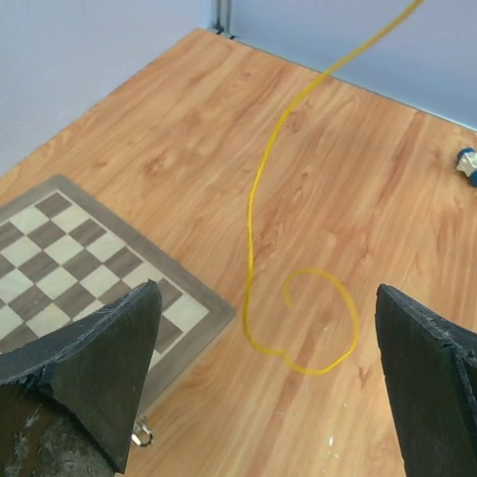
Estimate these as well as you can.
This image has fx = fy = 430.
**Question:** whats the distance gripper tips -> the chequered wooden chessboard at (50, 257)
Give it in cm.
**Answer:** 37.9

